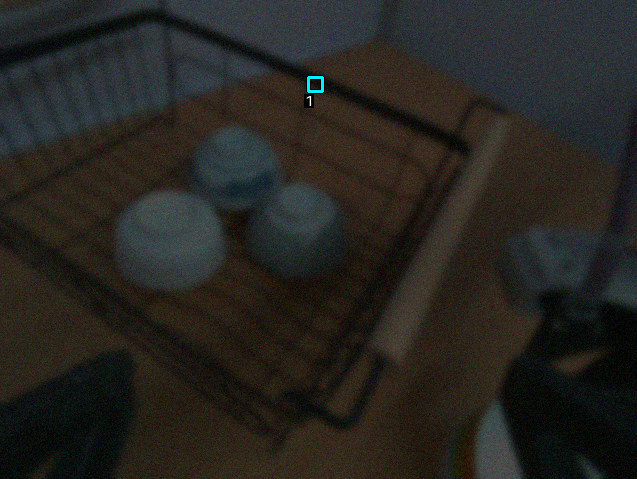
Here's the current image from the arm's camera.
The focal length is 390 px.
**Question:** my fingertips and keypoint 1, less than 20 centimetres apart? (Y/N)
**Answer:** N

